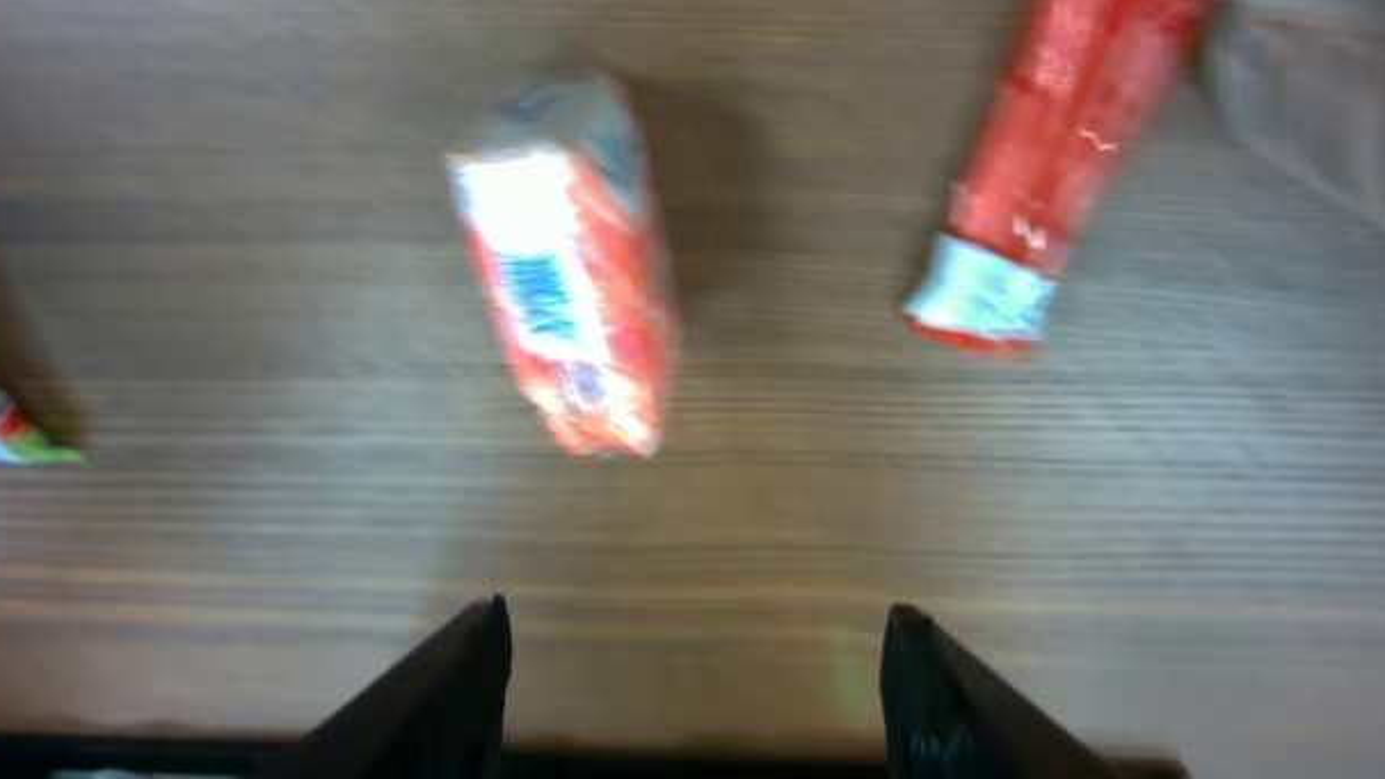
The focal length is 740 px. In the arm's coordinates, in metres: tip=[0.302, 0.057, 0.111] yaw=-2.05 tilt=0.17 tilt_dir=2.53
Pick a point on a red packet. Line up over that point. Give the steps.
Red packet: pixel (1121, 3)
Spot straight below the gripper: (708, 236)
Gap right in the image ≈ 0.083 m
Gap up in the image ≈ 0.060 m
Image right, in the arm's axes = (cos(yaw), sin(yaw)) = (cos(-2.05), sin(-2.05)) = (-0.461, -0.887)
Image up, in the arm's axes = (-sin(yaw), cos(yaw)) = (0.887, -0.461)
Move = gap right × image right + gap up × image up = 0.083 × (-0.461, -0.887) + 0.060 × (0.887, -0.461) = (0.015, -0.101) m
Goal = tip + move = (0.302, 0.057) + (0.015, -0.101) = (0.317, -0.044) m
Length of the move = √(0.015² + (-0.101)²) = 0.102 m
Lined up before moving (within 0.02 m)? 0.102 ≥ 0.02, so no
